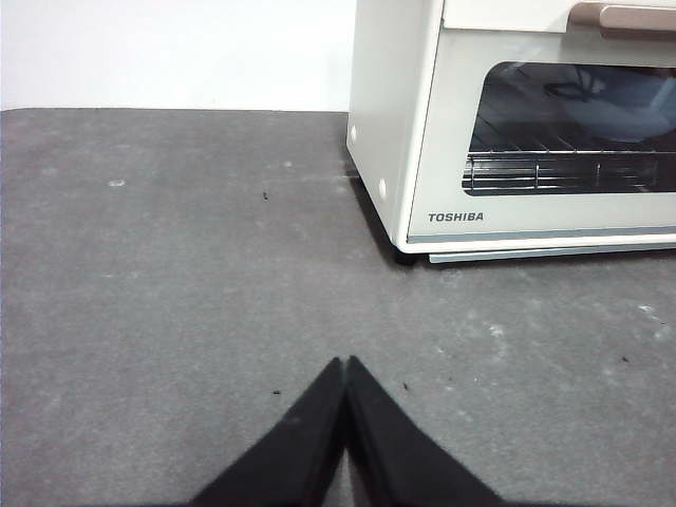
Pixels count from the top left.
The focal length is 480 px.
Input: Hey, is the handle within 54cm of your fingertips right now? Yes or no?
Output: Yes
